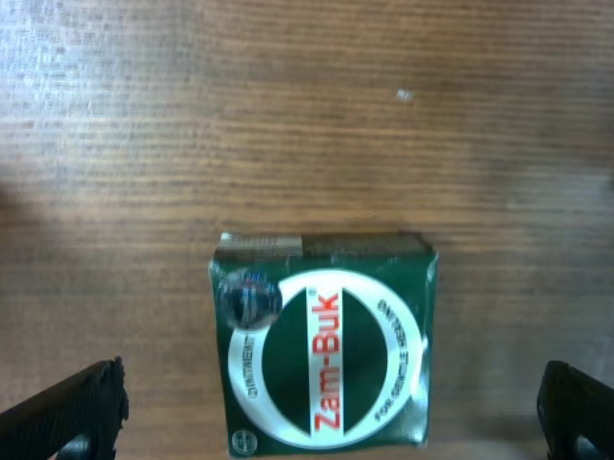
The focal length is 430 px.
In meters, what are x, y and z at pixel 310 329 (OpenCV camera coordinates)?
(0.001, 0.028, 0.121)

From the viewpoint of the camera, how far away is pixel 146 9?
0.122 meters

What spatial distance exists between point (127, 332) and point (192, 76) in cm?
8.6

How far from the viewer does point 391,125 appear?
132mm

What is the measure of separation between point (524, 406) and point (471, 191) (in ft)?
0.293

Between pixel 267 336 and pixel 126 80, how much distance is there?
84 mm

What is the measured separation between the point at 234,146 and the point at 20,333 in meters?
0.095

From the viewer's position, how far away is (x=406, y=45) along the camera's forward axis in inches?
4.94

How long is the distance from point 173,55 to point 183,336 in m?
0.090

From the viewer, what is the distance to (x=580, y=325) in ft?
0.498

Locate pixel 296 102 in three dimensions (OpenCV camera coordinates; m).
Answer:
(-0.003, -0.038, 0.130)

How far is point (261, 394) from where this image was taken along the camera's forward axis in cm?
12.5

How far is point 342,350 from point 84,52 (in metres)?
0.112

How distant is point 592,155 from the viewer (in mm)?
135

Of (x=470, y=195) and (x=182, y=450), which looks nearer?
(x=470, y=195)

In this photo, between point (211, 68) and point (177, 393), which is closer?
point (211, 68)

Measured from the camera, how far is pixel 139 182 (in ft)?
0.443

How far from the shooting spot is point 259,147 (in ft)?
0.436

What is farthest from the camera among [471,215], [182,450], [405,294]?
[182,450]

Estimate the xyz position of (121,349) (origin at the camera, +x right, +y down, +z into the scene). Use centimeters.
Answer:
(-6.3, 4.1, 15.0)

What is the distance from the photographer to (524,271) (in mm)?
145

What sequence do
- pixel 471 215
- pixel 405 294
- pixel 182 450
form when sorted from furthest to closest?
1. pixel 182 450
2. pixel 471 215
3. pixel 405 294
